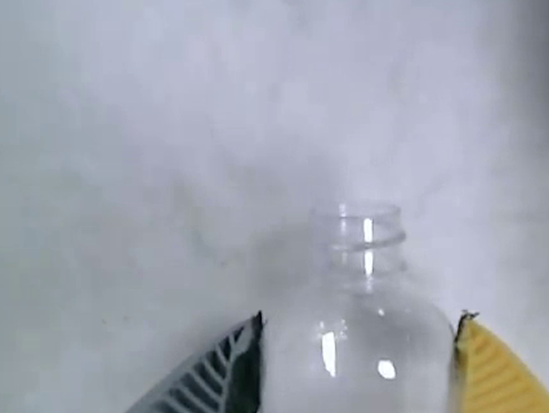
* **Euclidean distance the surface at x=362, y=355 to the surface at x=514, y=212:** 4.8 cm
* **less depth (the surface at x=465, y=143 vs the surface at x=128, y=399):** The surface at x=465, y=143
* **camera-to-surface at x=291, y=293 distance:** 13.9 cm
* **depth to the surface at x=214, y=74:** 13.5 cm
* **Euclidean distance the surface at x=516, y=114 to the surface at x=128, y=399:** 11.7 cm
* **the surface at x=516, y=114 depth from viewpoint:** 12.5 cm
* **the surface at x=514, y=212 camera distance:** 12.8 cm
